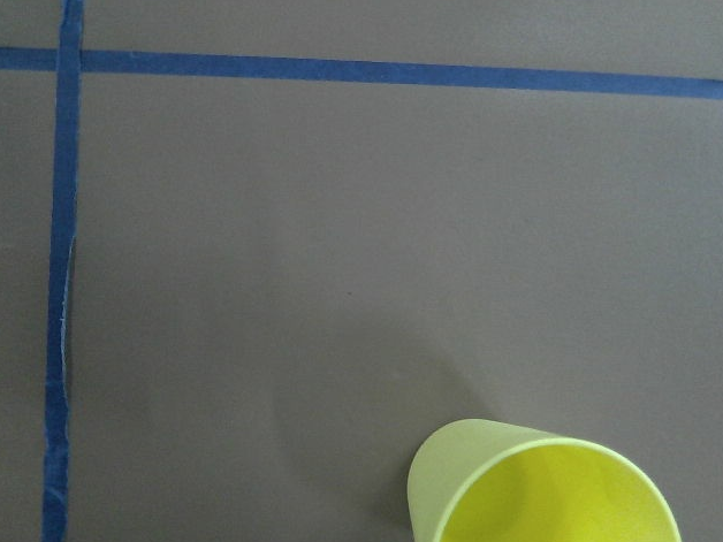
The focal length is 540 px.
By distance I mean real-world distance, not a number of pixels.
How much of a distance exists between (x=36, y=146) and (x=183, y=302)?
89 mm

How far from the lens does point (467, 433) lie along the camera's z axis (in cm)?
20.0

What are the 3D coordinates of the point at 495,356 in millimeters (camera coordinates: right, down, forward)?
(59, 37, 235)

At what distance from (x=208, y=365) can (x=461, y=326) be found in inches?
4.29

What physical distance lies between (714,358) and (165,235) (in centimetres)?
25.2

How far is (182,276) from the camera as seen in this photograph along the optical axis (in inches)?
8.86

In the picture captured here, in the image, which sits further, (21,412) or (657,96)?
(657,96)

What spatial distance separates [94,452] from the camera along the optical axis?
0.216 meters

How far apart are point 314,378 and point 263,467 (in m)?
0.042

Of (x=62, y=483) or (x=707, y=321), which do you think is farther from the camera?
(x=707, y=321)

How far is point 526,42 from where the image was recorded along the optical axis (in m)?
0.247

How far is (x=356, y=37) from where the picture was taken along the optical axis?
0.240 metres

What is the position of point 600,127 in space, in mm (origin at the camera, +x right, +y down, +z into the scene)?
(111, -67, 249)

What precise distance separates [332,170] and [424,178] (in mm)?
41

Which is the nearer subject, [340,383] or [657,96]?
[340,383]

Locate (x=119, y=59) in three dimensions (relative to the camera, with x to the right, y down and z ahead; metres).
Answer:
(-0.103, -0.090, 0.229)

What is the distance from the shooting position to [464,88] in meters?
0.244

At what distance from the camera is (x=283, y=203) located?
0.759 feet

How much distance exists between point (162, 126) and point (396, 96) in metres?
0.102

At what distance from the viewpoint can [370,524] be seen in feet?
0.735

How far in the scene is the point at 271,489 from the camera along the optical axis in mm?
221
